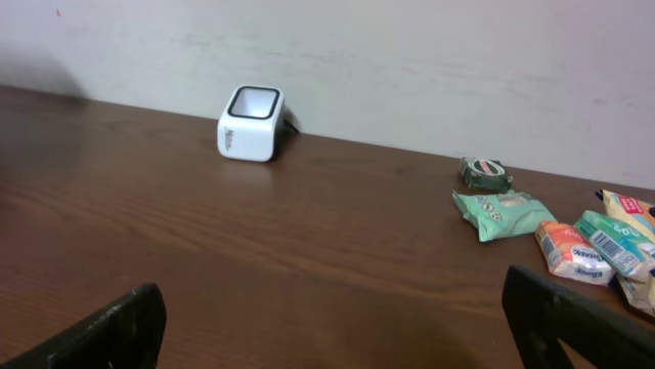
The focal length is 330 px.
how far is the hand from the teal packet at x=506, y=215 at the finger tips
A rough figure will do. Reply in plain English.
Distance from the fingertips to the teal packet at x=506, y=215: 367 mm.
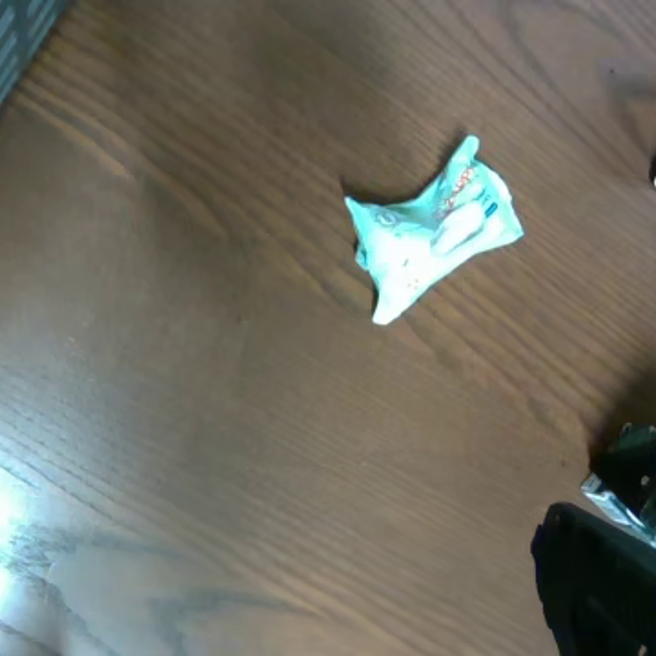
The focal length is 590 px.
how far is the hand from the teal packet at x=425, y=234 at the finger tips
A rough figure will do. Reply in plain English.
Distance from the fingertips to the teal packet at x=425, y=234: 303 mm.
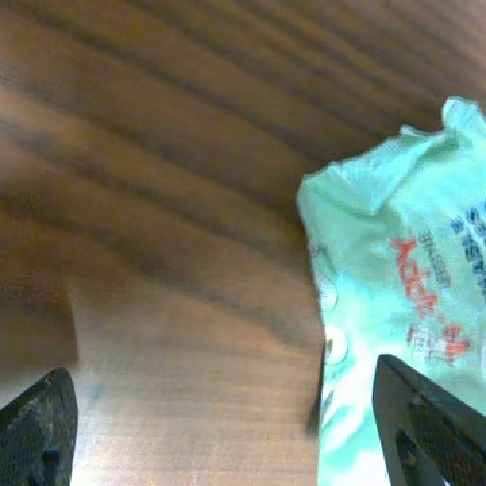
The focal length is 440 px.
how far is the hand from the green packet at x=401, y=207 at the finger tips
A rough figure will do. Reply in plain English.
Distance from the fingertips to the green packet at x=401, y=207: 74 mm.
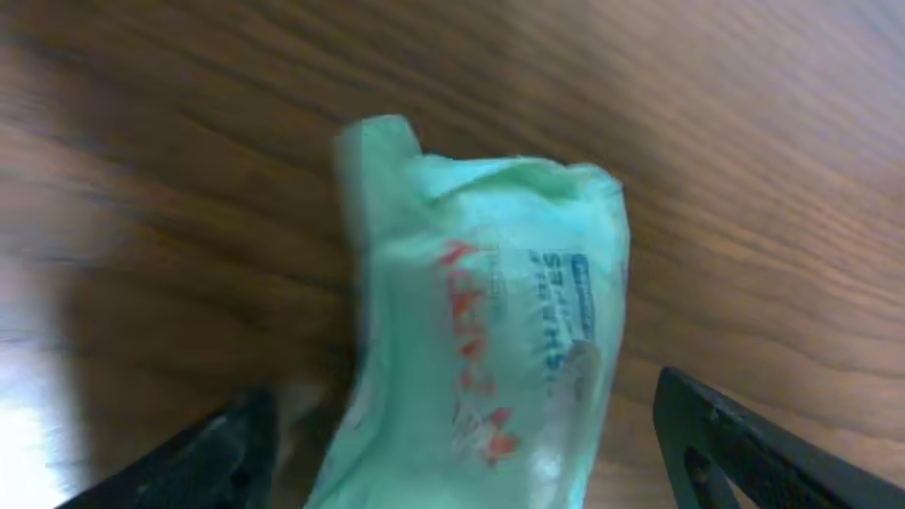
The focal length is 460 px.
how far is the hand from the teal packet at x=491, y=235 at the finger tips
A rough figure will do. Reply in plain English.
Distance from the fingertips to the teal packet at x=491, y=235: 39 mm.
